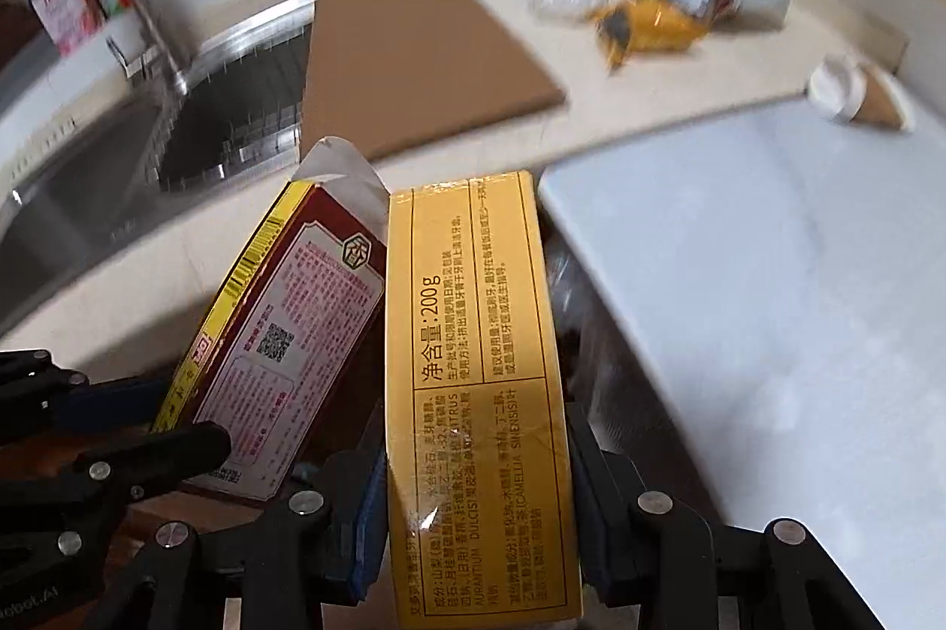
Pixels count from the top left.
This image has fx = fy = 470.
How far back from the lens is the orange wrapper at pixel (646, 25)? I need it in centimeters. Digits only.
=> 26.0
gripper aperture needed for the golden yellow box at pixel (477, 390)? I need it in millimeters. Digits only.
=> 37
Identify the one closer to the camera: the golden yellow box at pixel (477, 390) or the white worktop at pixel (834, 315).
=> golden yellow box
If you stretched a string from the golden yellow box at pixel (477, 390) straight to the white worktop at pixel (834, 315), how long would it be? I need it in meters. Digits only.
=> 0.168
